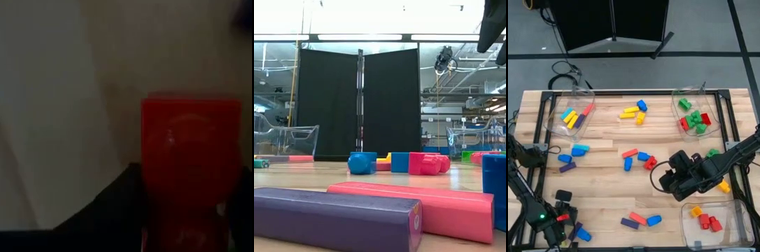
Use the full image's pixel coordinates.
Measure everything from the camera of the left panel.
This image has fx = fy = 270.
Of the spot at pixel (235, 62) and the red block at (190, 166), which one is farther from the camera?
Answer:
spot at pixel (235, 62)
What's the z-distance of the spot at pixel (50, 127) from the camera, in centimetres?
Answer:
12.2
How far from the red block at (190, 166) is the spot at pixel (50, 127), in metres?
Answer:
0.072
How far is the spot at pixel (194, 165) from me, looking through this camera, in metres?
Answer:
0.070
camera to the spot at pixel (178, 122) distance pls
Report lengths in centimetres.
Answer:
7.5
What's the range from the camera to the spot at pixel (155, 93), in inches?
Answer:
4.2
